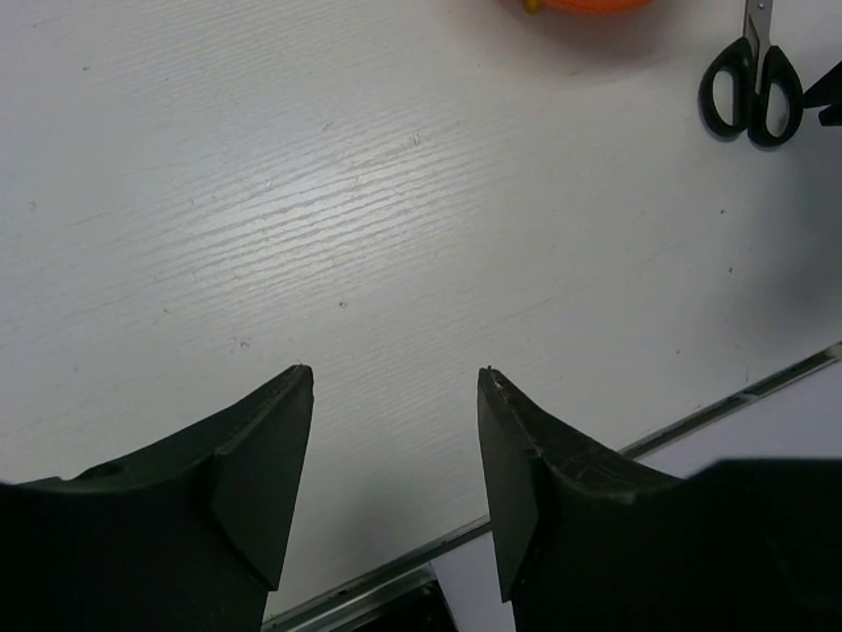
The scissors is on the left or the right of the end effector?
Right.

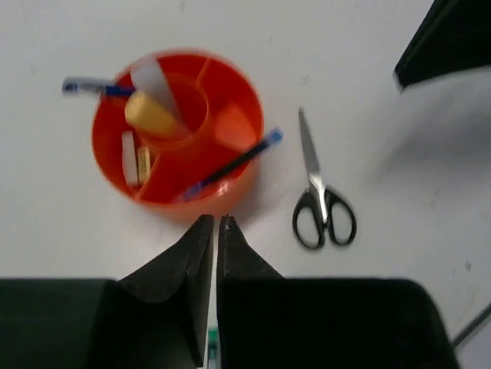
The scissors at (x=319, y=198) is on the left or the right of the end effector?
Right.

